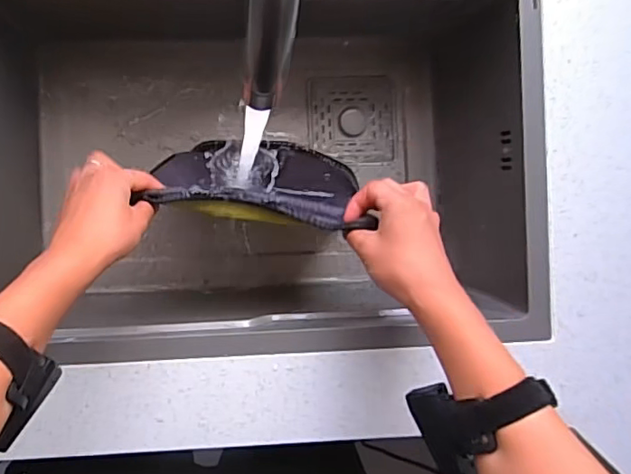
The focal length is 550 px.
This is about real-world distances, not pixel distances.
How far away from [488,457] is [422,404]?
70mm

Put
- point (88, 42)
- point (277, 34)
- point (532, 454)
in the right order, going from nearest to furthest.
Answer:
point (277, 34), point (532, 454), point (88, 42)

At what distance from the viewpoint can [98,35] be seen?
0.66 metres

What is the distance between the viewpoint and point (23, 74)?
1.985 feet

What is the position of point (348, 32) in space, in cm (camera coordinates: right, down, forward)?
(4.6, -28.8, 75.6)

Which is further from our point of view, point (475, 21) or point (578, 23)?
point (475, 21)

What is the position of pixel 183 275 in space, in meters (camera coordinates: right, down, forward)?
(-0.183, 0.052, 0.745)

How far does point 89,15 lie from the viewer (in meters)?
0.65

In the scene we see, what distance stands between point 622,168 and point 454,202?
0.649 feet

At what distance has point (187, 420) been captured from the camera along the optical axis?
21.78 inches

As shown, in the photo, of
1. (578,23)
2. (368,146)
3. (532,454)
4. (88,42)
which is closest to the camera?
(532,454)

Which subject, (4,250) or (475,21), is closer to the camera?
(4,250)

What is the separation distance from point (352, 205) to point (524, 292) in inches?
8.40

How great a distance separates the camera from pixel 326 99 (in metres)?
0.77

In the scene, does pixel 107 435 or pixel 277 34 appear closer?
pixel 277 34

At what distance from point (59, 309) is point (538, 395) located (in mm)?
350

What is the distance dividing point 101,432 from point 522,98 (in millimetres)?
547

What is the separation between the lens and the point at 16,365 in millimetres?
353

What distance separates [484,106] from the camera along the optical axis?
668 millimetres

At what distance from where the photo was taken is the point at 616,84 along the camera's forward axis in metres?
0.61

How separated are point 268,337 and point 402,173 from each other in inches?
13.73

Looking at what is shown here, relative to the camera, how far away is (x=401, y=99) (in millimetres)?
793

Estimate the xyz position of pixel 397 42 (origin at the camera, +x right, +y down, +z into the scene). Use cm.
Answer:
(11.5, -27.8, 77.6)
